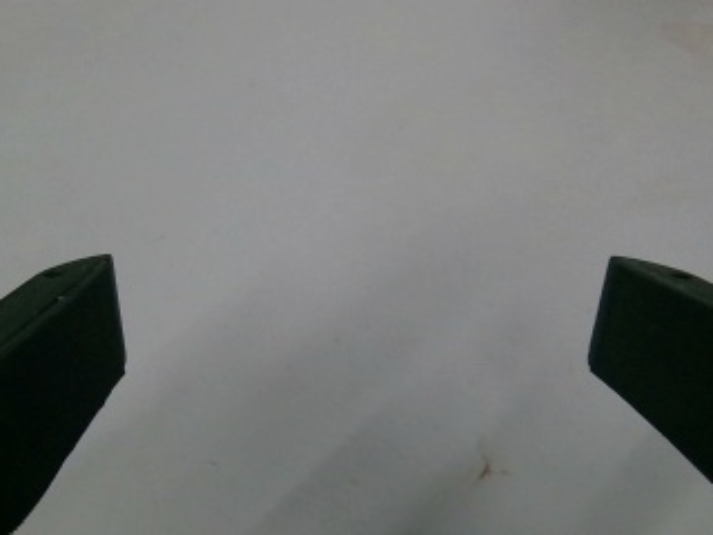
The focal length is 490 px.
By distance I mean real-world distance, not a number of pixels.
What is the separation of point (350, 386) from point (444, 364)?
0.029 m

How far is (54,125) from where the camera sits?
22.4 centimetres

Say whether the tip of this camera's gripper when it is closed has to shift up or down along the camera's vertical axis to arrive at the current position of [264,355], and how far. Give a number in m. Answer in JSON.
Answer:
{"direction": "down", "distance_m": 0.026}

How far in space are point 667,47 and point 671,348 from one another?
18.4cm

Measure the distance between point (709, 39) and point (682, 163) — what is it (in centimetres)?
7.3

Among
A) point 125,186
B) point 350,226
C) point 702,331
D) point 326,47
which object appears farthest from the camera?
point 326,47

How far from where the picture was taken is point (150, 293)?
0.170m

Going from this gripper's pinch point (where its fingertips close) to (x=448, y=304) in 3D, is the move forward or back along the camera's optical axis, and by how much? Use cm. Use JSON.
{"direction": "forward", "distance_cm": 4.6}

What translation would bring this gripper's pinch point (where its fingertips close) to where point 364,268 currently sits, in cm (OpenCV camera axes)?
(0.1, -0.2, 5.5)

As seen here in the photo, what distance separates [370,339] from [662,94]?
0.498 ft

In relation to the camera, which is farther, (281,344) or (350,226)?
(350,226)

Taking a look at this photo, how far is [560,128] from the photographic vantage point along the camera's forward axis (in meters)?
0.192

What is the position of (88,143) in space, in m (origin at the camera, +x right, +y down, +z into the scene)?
(-0.124, -0.057, 0.214)

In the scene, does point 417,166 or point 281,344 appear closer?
point 281,344

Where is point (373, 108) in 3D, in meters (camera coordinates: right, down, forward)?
(0.007, -0.068, 0.208)

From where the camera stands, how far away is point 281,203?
0.185 m

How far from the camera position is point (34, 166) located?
8.29 inches

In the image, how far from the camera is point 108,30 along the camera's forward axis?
263mm

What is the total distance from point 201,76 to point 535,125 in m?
0.155

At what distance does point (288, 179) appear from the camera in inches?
7.53

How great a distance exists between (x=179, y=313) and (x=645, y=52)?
21.5 centimetres

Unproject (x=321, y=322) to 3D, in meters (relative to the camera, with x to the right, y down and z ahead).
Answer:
(-0.012, 0.018, 0.158)

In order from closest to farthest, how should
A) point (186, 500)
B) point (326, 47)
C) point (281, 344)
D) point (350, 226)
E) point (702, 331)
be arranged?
point (702, 331), point (186, 500), point (281, 344), point (350, 226), point (326, 47)

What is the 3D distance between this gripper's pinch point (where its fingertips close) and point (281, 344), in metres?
0.056

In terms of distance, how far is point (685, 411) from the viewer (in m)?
0.078

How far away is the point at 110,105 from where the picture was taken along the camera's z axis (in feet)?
0.746

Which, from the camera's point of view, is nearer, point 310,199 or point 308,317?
point 308,317
